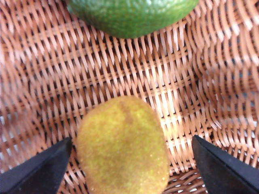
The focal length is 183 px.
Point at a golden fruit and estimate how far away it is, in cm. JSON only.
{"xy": [123, 146], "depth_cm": 9.9}
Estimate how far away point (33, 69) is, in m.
0.144
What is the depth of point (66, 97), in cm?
14.8
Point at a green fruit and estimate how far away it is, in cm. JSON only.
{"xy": [131, 13], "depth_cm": 10.3}
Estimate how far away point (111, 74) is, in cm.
14.7
